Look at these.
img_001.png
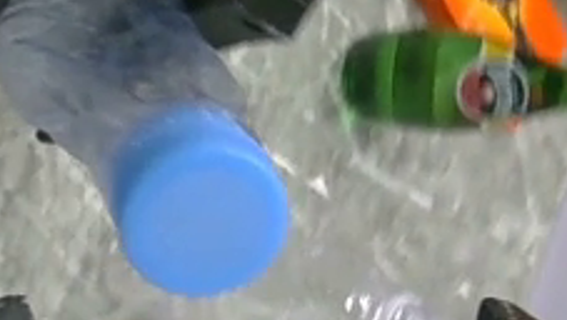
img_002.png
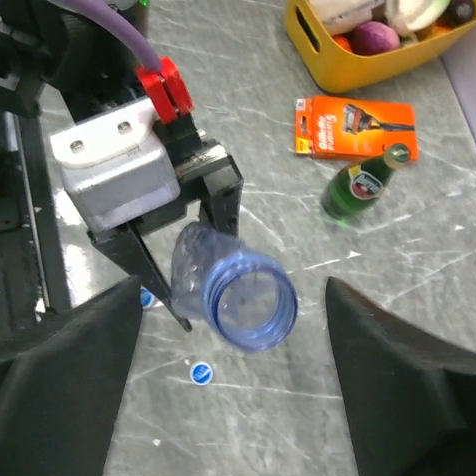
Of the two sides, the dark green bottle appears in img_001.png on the right.
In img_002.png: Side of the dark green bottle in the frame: right.
